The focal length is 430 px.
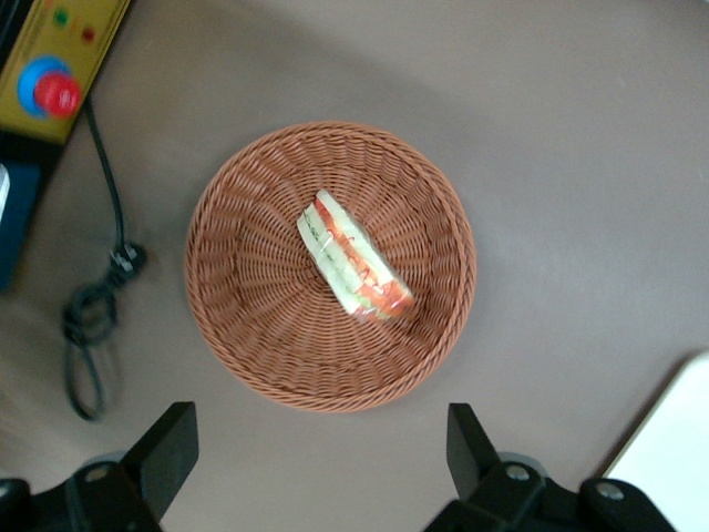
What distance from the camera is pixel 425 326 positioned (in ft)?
1.489

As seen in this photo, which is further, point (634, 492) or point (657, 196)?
point (657, 196)

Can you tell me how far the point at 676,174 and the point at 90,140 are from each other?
0.643 meters

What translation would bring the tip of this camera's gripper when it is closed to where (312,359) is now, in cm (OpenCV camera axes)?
(-3.8, 4.7, 32.2)

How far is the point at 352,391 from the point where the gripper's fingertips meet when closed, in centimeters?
29.4

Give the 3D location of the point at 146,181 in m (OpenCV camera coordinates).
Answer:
(-0.241, -0.104, 0.489)

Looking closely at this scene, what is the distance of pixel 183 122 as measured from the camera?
1.572 feet

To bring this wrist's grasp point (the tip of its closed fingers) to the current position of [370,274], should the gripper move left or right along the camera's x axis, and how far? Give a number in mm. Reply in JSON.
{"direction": "right", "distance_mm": 23}

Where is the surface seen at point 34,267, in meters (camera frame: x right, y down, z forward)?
(-0.385, -0.005, 0.509)

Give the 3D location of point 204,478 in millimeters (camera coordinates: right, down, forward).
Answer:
(-187, 252, 522)

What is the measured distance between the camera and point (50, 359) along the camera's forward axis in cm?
52.0

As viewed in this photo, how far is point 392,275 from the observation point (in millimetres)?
363

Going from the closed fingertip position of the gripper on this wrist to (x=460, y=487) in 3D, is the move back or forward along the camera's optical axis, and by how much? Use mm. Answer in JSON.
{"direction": "back", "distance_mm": 35}

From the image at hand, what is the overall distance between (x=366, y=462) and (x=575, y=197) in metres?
0.380

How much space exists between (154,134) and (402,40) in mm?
293

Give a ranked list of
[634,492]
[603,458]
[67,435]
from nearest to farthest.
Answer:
1. [634,492]
2. [603,458]
3. [67,435]

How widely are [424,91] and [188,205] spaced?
0.954 feet

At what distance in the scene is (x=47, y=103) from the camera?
1.355 ft

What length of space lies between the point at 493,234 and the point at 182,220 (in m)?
0.350

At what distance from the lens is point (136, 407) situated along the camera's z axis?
0.519 meters

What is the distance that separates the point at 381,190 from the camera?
1.504 ft

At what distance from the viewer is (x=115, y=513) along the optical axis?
0.087 m

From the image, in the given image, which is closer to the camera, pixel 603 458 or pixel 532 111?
pixel 532 111

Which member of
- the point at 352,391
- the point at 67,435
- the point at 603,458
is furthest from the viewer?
the point at 67,435

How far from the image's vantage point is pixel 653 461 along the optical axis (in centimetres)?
47.7

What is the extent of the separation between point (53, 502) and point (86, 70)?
484 millimetres

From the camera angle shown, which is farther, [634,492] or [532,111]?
[532,111]
